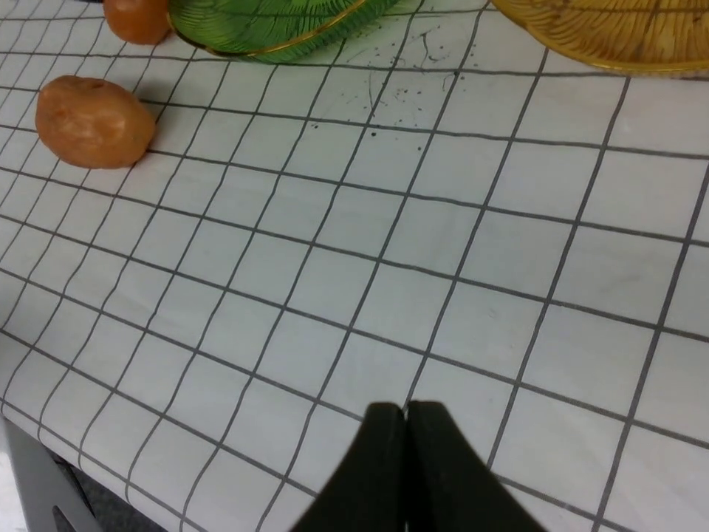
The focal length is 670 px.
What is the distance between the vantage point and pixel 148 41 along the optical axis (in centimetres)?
53.7

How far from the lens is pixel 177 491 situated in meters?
0.36

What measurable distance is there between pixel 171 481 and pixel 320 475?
0.310 ft

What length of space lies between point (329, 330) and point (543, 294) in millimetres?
115

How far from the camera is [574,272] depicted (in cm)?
29.9

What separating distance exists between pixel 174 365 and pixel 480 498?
34.3cm

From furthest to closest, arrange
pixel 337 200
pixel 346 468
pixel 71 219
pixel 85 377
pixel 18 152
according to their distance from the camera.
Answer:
pixel 18 152
pixel 71 219
pixel 85 377
pixel 337 200
pixel 346 468

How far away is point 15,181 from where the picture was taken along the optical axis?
58.4 centimetres

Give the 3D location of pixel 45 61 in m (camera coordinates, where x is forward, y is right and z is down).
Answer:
(0.646, -0.288, -0.191)

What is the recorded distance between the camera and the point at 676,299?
27.1 cm

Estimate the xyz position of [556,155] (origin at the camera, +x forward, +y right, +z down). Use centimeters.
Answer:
(32.7, 9.9, -5.4)

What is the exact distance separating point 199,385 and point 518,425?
0.19 metres

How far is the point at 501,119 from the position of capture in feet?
1.16

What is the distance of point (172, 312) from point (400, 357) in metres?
0.17

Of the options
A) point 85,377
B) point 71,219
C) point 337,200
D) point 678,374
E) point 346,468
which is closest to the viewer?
point 346,468

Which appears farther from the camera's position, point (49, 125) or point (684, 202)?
point (49, 125)

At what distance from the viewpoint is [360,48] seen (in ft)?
1.42

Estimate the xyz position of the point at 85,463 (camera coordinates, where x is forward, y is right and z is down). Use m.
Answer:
(0.405, -0.159, 0.117)

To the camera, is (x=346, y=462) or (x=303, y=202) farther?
(x=303, y=202)

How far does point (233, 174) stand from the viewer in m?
0.45

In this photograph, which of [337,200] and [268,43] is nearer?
[337,200]

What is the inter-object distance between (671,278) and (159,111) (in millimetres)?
388

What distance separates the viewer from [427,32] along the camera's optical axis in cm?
40.6
